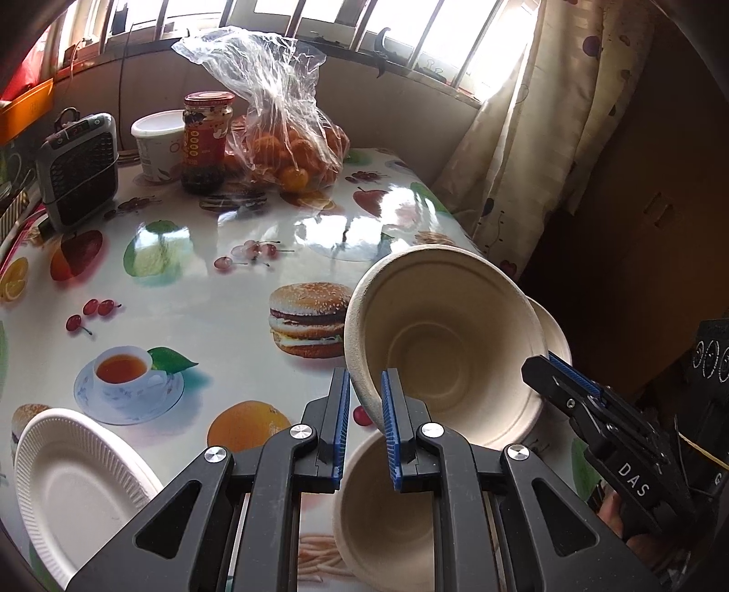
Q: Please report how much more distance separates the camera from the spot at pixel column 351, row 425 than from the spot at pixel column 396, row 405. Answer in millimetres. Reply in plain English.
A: Close to 110 millimeters.
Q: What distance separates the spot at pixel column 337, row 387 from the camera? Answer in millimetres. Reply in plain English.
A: It's roughly 105 millimeters from the lens.
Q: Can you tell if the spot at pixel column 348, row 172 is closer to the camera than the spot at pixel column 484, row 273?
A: no
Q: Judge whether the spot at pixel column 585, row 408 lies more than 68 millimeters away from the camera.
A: yes
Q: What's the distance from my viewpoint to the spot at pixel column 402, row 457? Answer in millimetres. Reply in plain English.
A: I'd estimate 71 millimeters.
